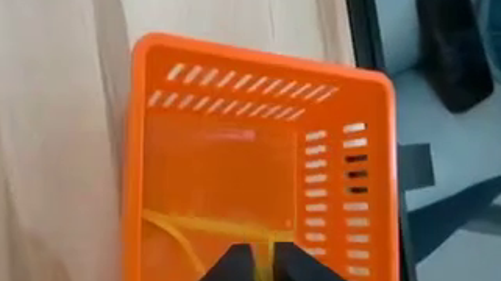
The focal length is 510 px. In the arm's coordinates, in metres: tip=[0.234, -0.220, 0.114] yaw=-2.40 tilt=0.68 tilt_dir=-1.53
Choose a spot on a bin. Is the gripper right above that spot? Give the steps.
Bin: at (258, 174)
Where the gripper would land: (117, 262)
Offset right in the picture ≈ 0.067 m
Offset up in the picture ≈ 0.042 m
Picture right, in the arm's axes = (cos(yaw), sin(yaw)) = (cos(-2.40), sin(-2.40)) = (-0.737, -0.675)
Picture up, in the arm's axes = (-sin(yaw), cos(yaw)) = (0.675, -0.737)
Move = offset right * picture right + offset up * picture up = 0.067 * (-0.737, -0.675) + 0.042 * (0.675, -0.737) = (-0.021, -0.076) m
New position = tip + move = (0.234, -0.220) + (-0.021, -0.076) = (0.213, -0.296) m
Distance to move = sqrt((-0.021)^2 + (-0.076)^2) = 0.079 m
Lined up (within 0.02 m)? 0.079 >= 0.02, so no
